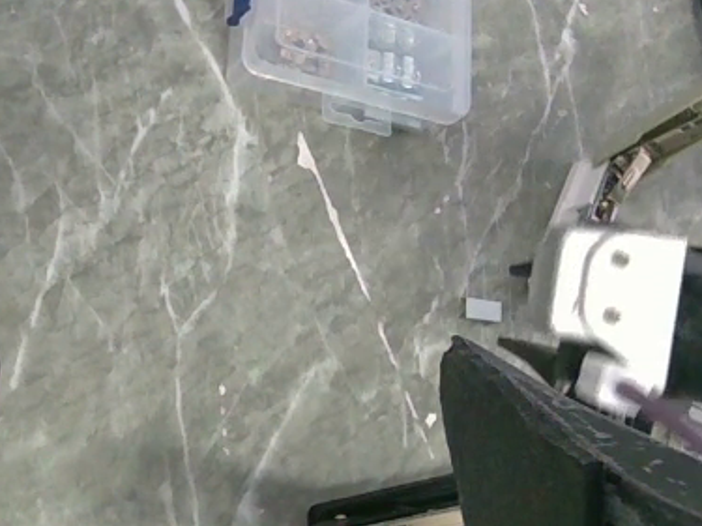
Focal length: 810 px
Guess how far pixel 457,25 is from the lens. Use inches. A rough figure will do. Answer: Somewhere near 18 in.
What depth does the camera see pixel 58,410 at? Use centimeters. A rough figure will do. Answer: Around 36 cm.
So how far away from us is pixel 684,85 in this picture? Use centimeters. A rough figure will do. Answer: About 64 cm.
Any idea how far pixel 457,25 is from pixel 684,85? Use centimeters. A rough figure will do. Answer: roughly 25 cm
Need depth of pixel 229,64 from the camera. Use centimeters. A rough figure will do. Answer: That's 43 cm.
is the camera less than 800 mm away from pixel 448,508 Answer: Yes
